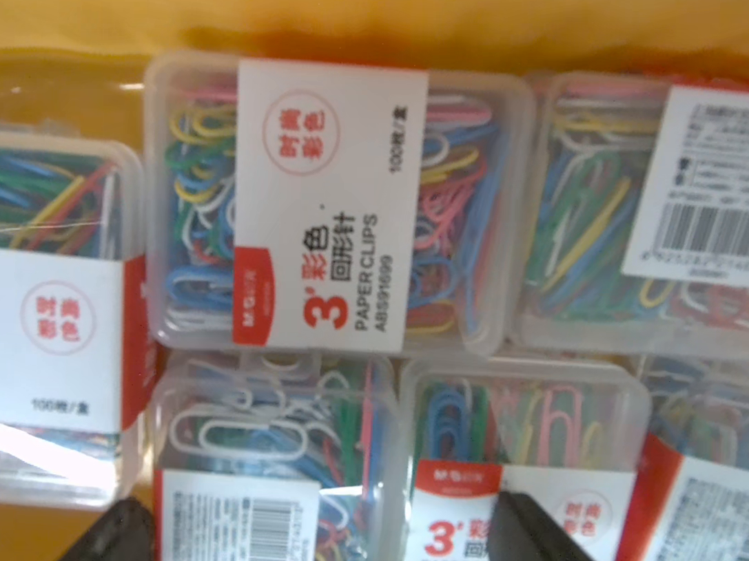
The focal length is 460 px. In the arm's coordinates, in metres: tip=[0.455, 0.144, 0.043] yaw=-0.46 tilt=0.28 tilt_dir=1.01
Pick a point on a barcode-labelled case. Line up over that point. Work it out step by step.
Barcode-labelled case: pixel (235, 548)
Spot straight below the gripper: (324, 520)
Offset right in the picture: about -0.019 m
Offset up in the picture: about -0.005 m
Picture right, in the arm's axes = (cos(yaw), sin(yaw)) = (cos(-0.46), sin(-0.46)) = (0.896, -0.444)
Picture up, in the arm's axes = (-sin(yaw), cos(yaw)) = (0.444, 0.896)
Move = offset right * picture right + offset up * picture up = -0.019 * (0.896, -0.444) + (-0.005) * (0.444, 0.896) = (-0.019, 0.004) m
Target = tip + move = (0.455, 0.144) + (-0.019, 0.004) = (0.436, 0.148) m
Distance to move = sqrt((-0.019)^2 + 0.004^2) = 0.019 m
Lined up to begin with (within 0.02 m)? 0.019 < 0.02, so yes
